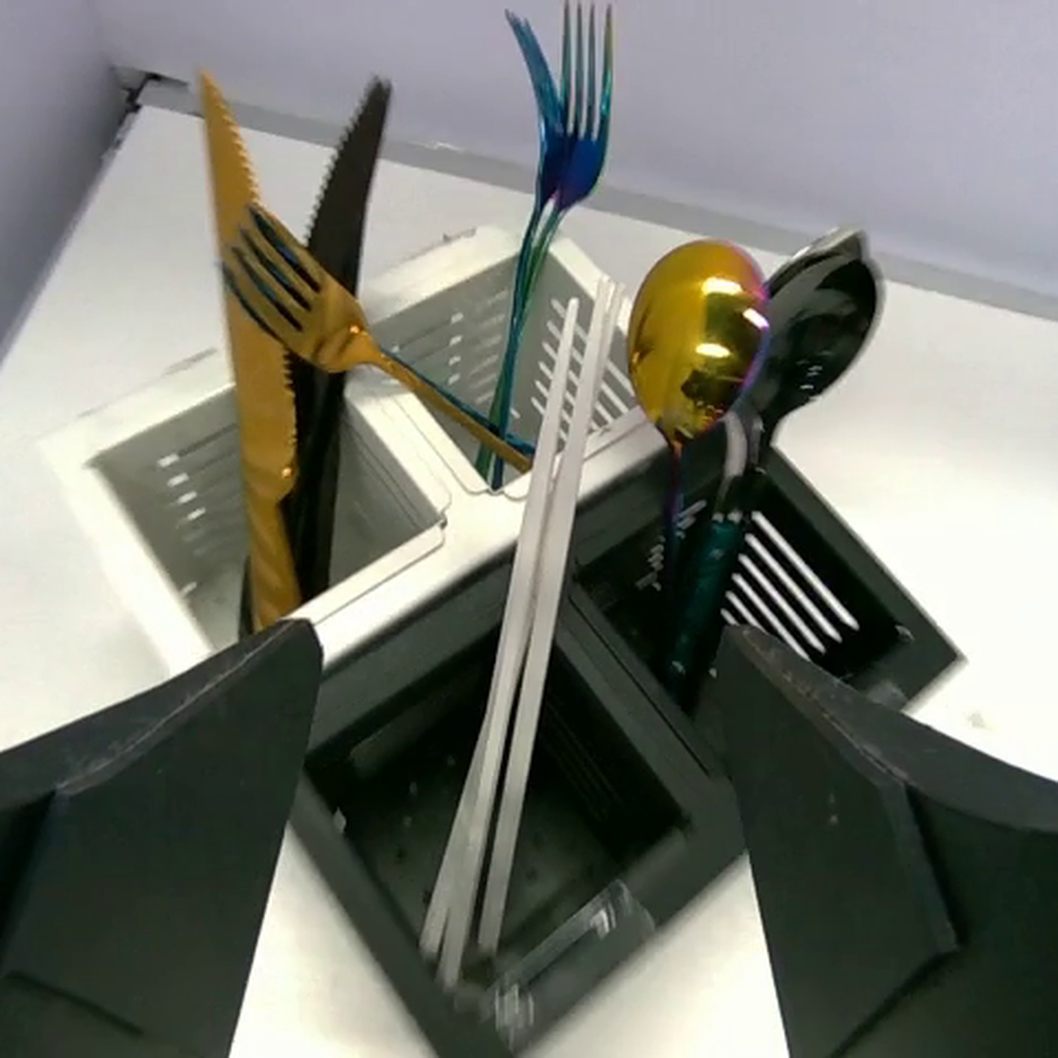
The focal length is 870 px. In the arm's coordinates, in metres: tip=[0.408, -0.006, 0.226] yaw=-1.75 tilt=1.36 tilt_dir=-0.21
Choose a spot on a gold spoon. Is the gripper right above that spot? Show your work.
Gold spoon: at (697, 342)
Spot straight below the gripper: (472, 777)
Error right in the picture ≈ 0.053 m
Error up in the picture ≈ 0.106 m
Picture right, in the arm's axes = (cos(yaw), sin(yaw)) = (cos(-1.75), sin(-1.75)) = (-0.178, -0.984)
Picture up, in the arm's axes = (-sin(yaw), cos(yaw)) = (0.984, -0.178)
Move = error right · picture right + error up · picture up = 0.053 · (-0.178, -0.984) + 0.106 · (0.984, -0.178) = (0.095, -0.071) m
New position = tip + move = (0.408, -0.006) + (0.095, -0.071) = (0.503, -0.077) m
Length of the move = √(0.095² + (-0.071)²) = 0.119 m
Lined up (within 0.02 m)? 0.119 ≥ 0.02, so no
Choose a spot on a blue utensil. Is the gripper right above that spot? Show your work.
Blue utensil: at (574, 120)
Spot straight below the gripper: (472, 777)
Error right in the picture ≈ 0.020 m
Error up in the picture ≈ 0.200 m
Picture right, in the arm's axes = (cos(yaw), sin(yaw)) = (cos(-1.75), sin(-1.75)) = (-0.178, -0.984)
Picture up, in the arm's axes = (-sin(yaw), cos(yaw)) = (0.984, -0.178)
Move = error right · picture right + error up · picture up = 0.020 · (-0.178, -0.984) + 0.200 · (0.984, -0.178) = (0.193, -0.055) m
New position = tip + move = (0.408, -0.006) + (0.193, -0.055) = (0.601, -0.061) m
Length of the move = √(0.193² + (-0.055)²) = 0.201 m
Lined up (within 0.02 m)? 0.201 ≥ 0.02, so no
